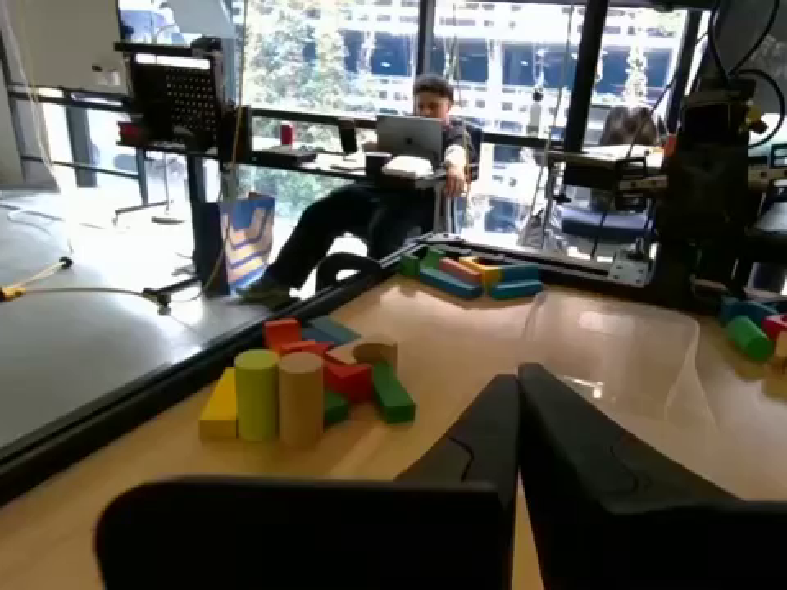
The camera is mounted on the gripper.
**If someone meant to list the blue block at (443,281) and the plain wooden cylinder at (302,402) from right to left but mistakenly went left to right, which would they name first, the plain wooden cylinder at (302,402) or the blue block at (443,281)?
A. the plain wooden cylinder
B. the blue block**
A

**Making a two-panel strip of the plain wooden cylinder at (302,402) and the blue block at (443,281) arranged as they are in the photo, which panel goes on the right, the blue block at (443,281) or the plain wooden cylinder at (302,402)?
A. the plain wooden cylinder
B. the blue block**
B

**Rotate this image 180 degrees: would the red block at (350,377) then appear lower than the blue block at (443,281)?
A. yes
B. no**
B

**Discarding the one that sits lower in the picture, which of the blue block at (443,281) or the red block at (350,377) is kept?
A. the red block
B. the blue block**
B

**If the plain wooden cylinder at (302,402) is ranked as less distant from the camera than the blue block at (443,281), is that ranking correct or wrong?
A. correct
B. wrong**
A

